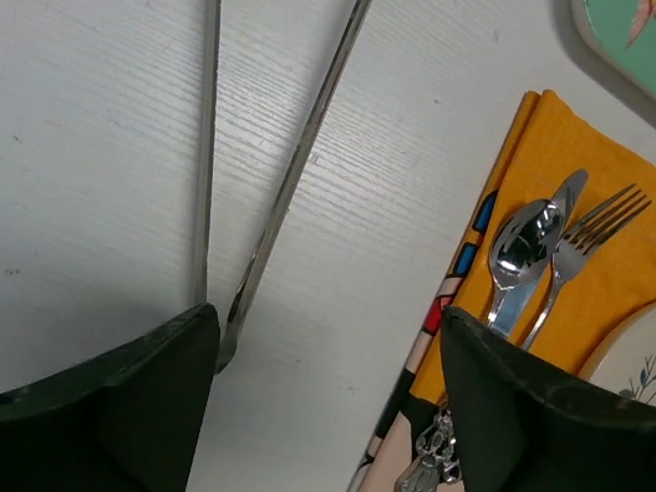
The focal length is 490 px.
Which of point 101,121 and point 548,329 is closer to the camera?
point 101,121

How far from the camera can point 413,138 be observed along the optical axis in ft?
0.845

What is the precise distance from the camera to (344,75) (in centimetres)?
24.4

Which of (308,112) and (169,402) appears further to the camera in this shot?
(308,112)

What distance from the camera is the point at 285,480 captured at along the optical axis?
0.255 meters

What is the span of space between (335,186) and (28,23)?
14.6cm

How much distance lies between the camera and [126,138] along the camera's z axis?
0.716 feet

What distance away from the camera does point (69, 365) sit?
0.220m

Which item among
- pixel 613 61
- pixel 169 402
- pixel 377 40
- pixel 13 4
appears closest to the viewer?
pixel 169 402

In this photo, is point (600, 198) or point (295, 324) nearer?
point (295, 324)

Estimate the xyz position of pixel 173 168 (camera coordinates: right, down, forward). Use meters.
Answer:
(-0.070, -0.035, 0.225)

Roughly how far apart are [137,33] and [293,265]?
0.125 m

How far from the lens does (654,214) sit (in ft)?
0.992

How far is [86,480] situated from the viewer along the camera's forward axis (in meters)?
0.077

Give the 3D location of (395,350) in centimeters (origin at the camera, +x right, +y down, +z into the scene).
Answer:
(3.7, 5.7, 26.5)

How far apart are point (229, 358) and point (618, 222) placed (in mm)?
243

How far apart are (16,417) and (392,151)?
0.217 m

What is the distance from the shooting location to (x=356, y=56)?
0.802 feet

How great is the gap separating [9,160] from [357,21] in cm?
16.9

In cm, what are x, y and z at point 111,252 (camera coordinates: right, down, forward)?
(-9.6, 0.3, 22.1)

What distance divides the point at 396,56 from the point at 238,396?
189 millimetres

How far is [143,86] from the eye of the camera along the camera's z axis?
0.218 meters

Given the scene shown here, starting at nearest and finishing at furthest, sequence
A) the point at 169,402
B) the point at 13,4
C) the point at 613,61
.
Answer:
1. the point at 169,402
2. the point at 13,4
3. the point at 613,61
